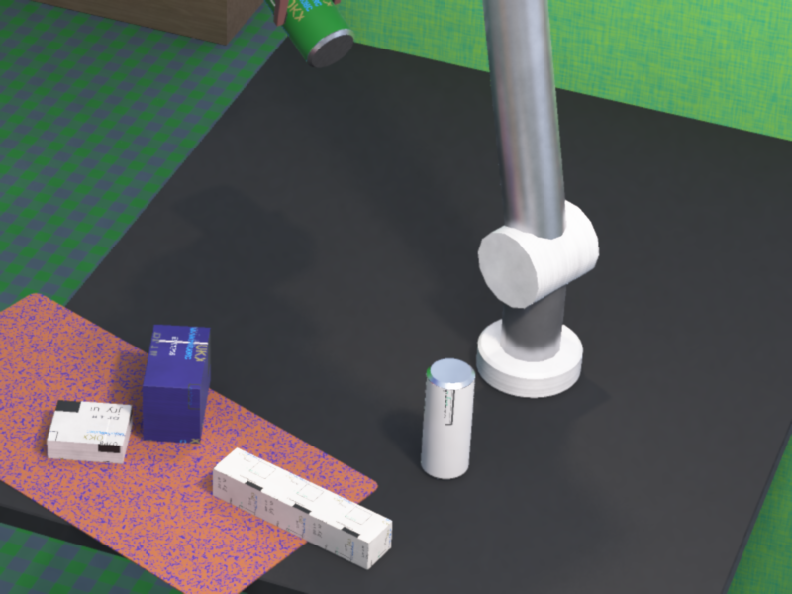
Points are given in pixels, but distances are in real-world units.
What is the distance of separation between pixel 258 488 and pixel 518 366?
1.229 ft

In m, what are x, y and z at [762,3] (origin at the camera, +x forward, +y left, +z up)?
(3.454, -0.476, 0.381)

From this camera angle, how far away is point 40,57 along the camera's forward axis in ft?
17.752

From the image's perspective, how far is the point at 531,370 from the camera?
305.7cm

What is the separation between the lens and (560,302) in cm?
303.8

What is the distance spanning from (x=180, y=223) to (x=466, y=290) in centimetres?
37.7

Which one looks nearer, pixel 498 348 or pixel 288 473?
pixel 288 473

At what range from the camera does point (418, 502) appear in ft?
9.558

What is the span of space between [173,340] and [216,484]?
197 millimetres

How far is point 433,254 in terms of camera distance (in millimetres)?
3299

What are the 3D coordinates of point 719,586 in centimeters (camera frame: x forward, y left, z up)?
(282.2, -34.3, -30.7)

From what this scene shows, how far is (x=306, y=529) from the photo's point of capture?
2.842 metres

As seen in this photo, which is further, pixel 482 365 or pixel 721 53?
pixel 721 53

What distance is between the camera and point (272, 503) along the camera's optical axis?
2853mm

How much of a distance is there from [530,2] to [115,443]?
0.661 metres

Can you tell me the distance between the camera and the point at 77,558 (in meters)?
4.183

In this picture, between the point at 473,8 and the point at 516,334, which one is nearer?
the point at 516,334
